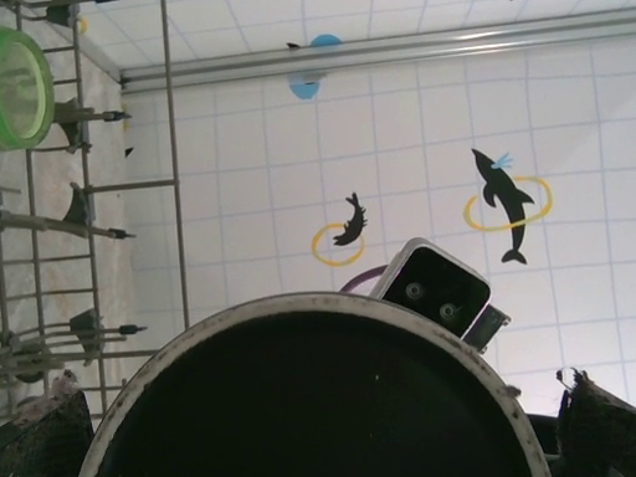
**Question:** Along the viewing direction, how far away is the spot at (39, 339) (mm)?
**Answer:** roughly 432 millimeters

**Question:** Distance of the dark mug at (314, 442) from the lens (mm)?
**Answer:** roughly 89 millimeters

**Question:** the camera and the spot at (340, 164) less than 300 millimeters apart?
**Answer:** no

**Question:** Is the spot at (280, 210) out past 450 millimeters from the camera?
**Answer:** yes

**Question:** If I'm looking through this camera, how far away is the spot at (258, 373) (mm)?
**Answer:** roughly 90 millimeters

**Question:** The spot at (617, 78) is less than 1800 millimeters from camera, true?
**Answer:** yes

